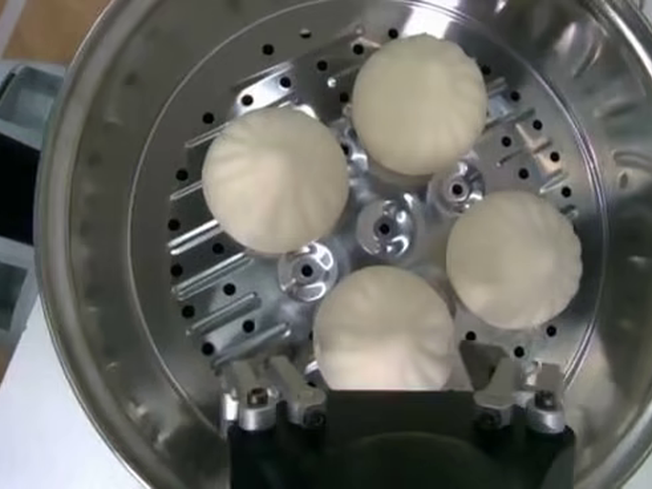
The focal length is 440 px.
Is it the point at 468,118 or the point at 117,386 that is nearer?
the point at 117,386

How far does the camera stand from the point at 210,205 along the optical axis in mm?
229

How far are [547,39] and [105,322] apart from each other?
0.274m

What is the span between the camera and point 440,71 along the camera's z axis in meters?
0.224

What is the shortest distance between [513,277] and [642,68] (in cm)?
12.2

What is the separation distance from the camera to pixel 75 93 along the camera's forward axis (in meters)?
0.189

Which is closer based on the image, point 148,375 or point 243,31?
point 148,375

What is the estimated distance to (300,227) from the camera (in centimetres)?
22.4

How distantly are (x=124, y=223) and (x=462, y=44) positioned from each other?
0.222m

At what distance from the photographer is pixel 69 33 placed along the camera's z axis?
125.3 cm

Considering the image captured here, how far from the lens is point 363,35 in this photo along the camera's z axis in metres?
0.267

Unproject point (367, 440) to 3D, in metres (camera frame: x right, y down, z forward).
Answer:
(0.013, 0.062, 0.138)

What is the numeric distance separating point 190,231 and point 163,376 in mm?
77

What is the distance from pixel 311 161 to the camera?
220mm

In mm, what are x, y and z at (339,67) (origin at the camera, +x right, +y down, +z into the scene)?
(8, -106, 265)

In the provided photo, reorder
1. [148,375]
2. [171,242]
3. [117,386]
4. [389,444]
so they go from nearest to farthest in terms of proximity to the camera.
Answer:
[389,444] < [117,386] < [148,375] < [171,242]

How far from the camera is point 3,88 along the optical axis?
96.0cm

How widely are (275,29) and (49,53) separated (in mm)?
1265

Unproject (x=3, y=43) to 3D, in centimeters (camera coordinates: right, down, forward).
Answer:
(-84.6, -53.0, 124.5)

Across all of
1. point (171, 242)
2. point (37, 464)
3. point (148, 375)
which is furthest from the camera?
point (37, 464)

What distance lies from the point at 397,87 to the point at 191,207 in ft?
0.426

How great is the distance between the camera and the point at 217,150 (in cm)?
22.2
